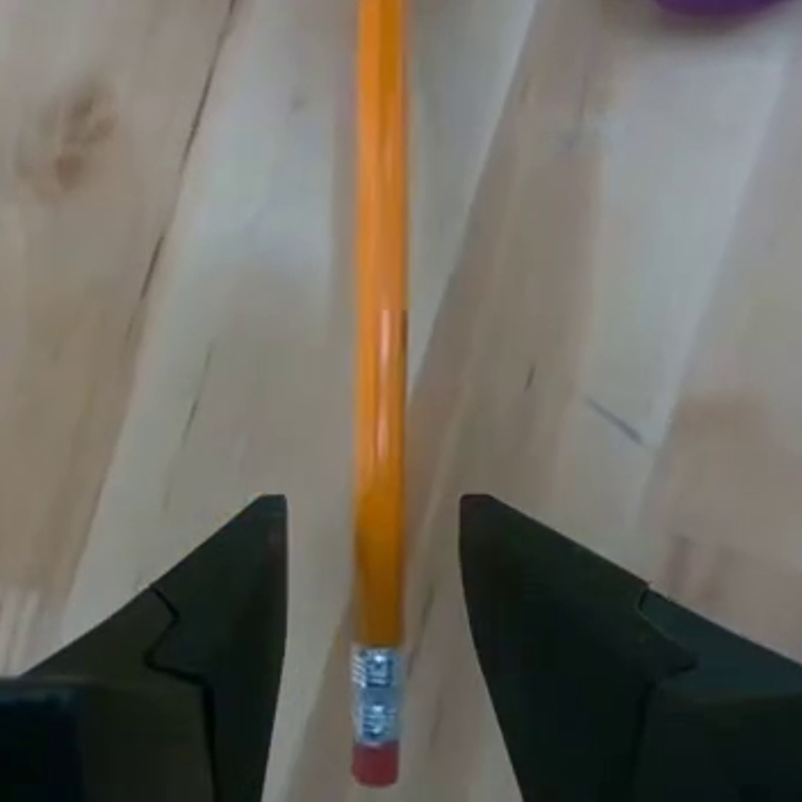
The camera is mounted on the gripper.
Q: in the gripper's frame, how should the end effector translate to align with the orange pencil at (x=383, y=324)? right by 0.1 centimeters, up by 2.7 centimeters
What is the distance between the camera and the orange pencil at (x=383, y=324)? 11.5 centimeters
